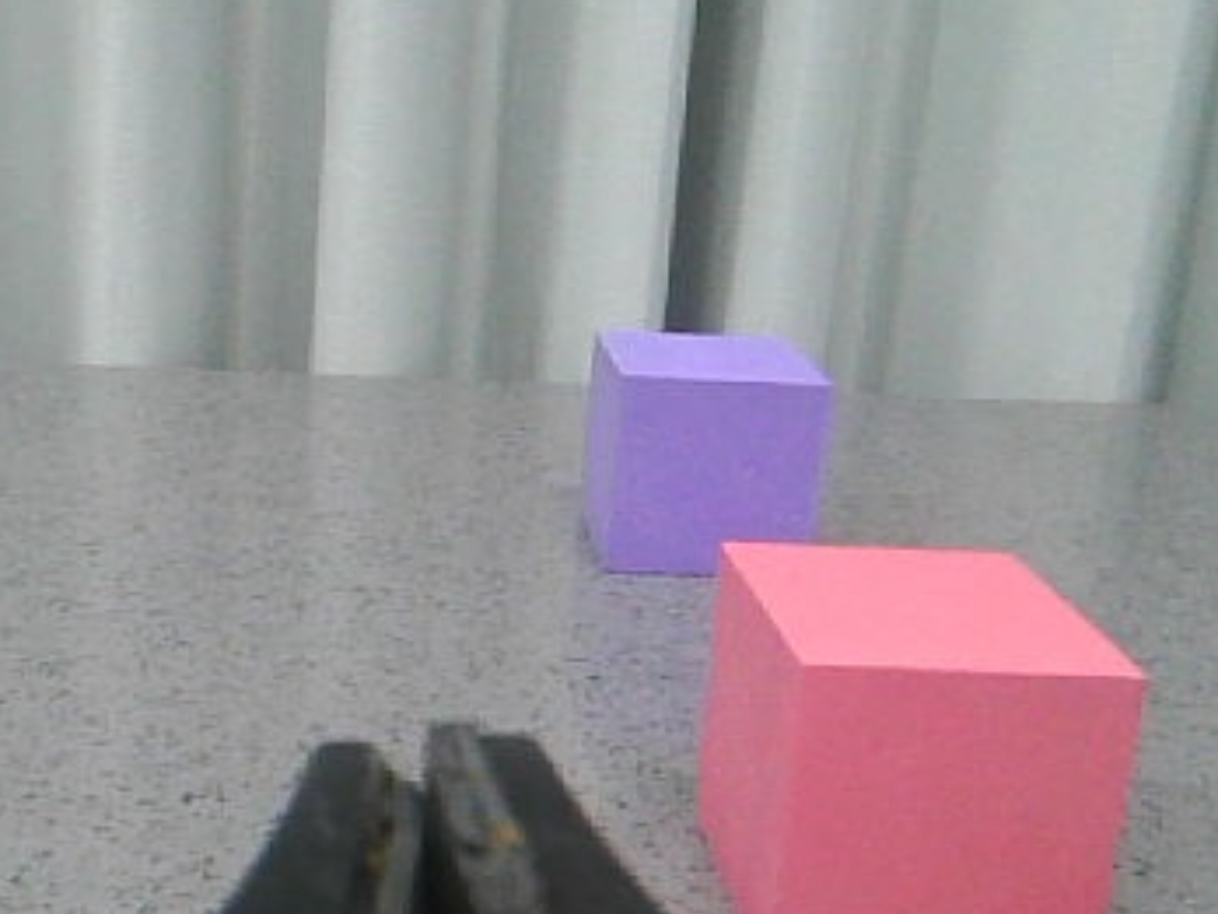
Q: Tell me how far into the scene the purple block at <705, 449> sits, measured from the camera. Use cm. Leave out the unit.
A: 49.5
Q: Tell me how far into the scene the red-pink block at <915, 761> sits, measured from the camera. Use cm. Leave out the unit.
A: 29.7
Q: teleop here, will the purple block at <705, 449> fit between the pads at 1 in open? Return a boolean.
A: false
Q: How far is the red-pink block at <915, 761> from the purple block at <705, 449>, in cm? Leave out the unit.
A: 20.5
